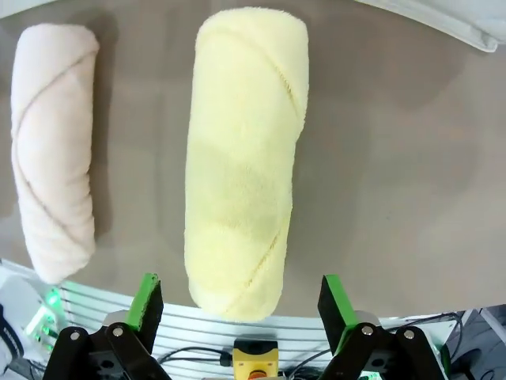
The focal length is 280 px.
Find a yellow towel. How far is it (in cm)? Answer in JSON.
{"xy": [251, 61], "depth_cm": 13.3}
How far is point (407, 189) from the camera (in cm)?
22.2
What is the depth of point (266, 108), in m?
0.144
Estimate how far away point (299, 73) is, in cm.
14.7
